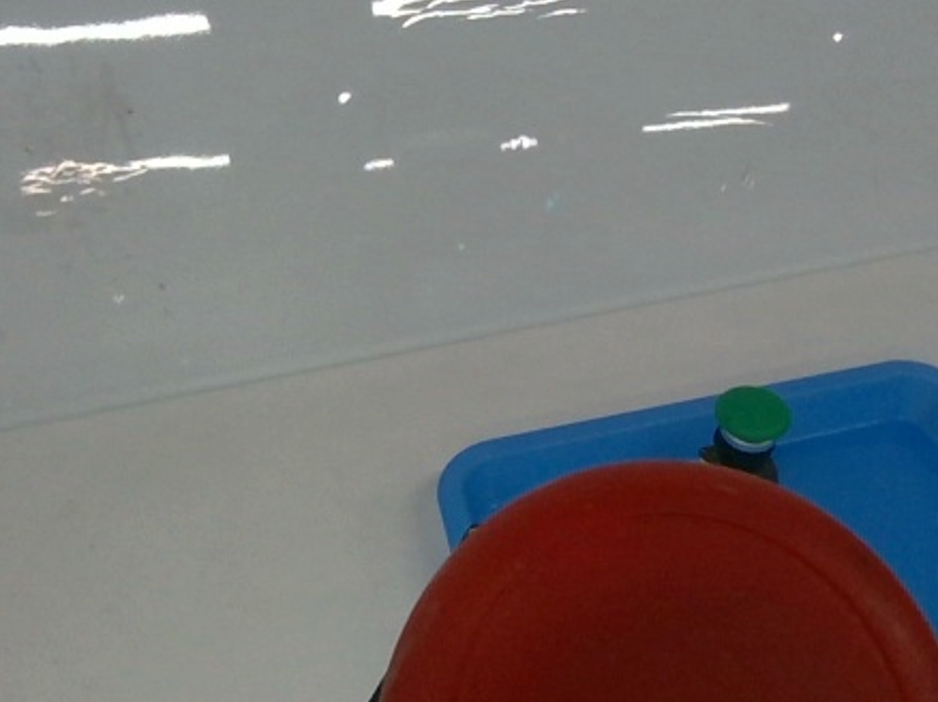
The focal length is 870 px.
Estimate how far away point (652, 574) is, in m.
0.067
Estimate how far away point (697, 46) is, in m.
0.607
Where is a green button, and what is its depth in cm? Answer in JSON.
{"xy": [752, 416], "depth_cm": 43.0}
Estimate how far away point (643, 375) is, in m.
0.573
